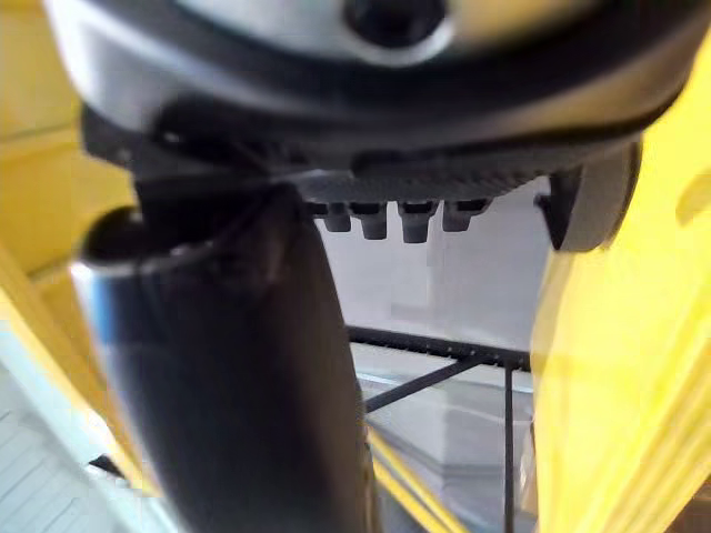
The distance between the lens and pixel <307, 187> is 71 mm.
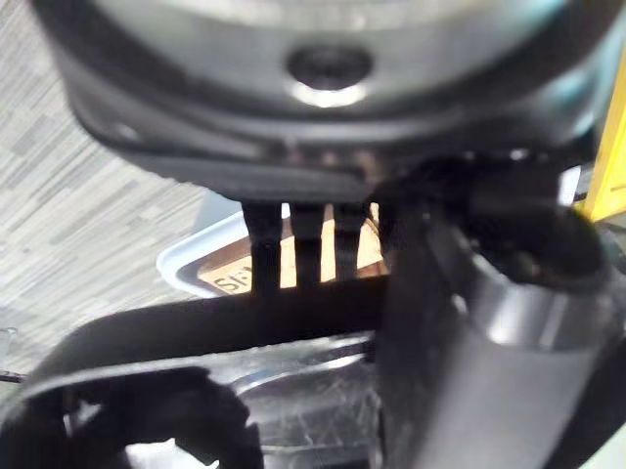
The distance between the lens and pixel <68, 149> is 863 mm.
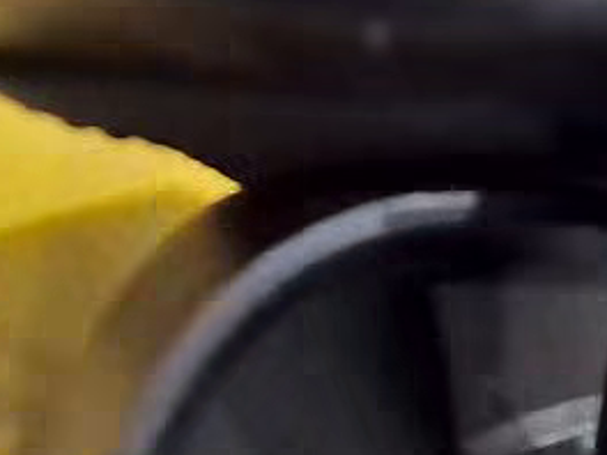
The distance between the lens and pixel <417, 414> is 80 mm.
